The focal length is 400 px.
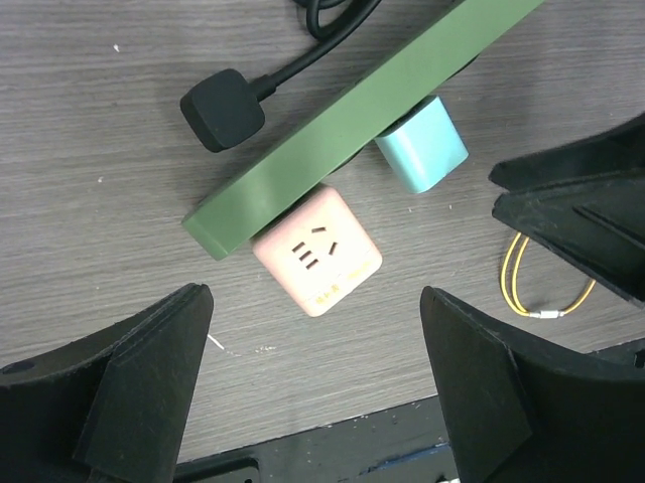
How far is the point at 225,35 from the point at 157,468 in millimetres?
216

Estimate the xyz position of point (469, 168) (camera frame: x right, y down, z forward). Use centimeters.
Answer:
(10.9, -5.7, 29.6)

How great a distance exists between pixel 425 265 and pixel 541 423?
0.803 ft

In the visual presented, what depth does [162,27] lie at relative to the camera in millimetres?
214

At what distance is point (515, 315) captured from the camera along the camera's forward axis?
35.4 cm

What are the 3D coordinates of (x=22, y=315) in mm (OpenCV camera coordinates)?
(-181, 43, 236)

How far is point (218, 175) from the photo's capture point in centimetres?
24.5

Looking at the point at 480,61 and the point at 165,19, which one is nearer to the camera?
the point at 165,19

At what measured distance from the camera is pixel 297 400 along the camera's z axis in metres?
0.312

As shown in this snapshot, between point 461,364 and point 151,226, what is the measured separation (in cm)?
20.2

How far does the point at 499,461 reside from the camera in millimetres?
85

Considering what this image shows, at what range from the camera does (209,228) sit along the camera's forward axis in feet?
0.662

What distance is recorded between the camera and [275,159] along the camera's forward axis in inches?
8.00

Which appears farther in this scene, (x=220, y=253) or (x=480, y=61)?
(x=480, y=61)

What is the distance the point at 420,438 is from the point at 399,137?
0.925 feet

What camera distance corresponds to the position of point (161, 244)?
0.248m

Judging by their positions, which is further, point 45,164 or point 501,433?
point 45,164

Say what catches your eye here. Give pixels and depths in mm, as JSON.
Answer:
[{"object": "long green plastic socket strip", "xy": [362, 121], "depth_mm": 211}]
